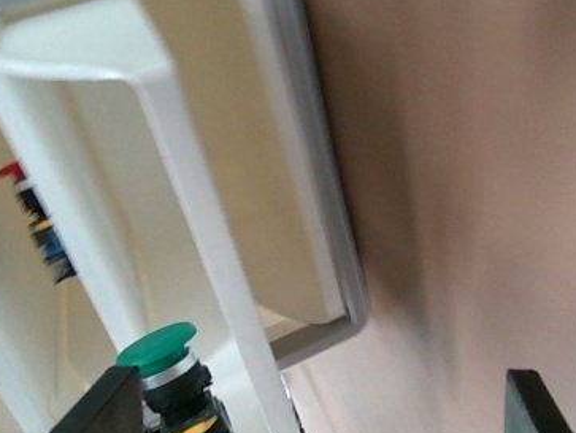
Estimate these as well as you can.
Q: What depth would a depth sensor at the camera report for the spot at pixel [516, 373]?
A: ~5.5 in
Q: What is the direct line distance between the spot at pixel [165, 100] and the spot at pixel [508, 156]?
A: ~4.5 in
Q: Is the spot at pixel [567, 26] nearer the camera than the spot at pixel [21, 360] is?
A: Yes
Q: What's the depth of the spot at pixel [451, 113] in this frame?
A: ~8.4 in
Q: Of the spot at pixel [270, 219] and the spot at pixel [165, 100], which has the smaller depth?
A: The spot at pixel [165, 100]
